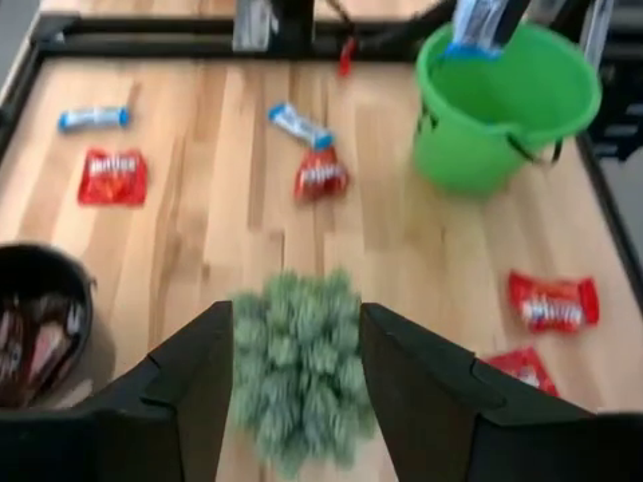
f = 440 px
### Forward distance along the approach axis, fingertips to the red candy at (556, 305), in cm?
28.3 cm

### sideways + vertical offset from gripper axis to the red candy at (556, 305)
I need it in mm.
Right: 283 mm and down: 146 mm

